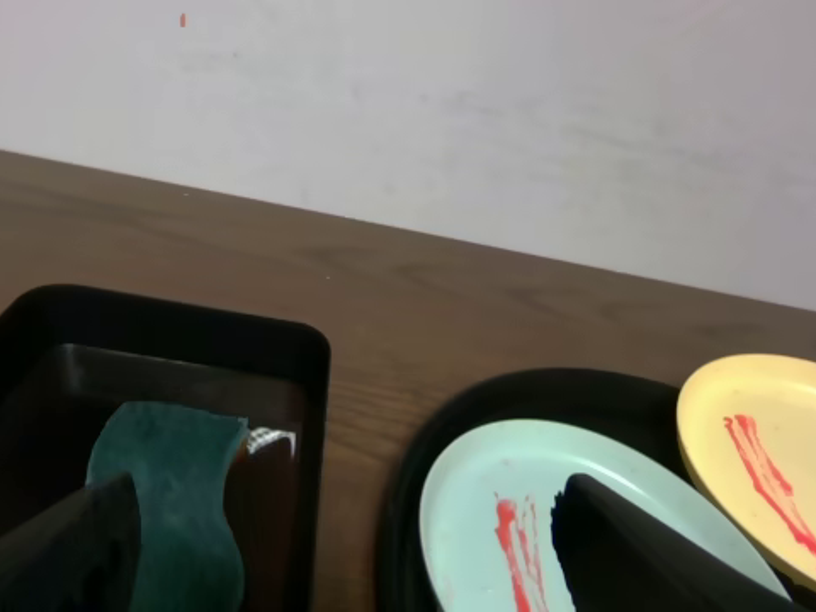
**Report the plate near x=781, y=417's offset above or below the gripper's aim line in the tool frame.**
Down by 0.163 m

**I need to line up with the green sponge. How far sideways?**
Left by 0.086 m

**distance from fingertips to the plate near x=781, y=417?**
About 0.416 m

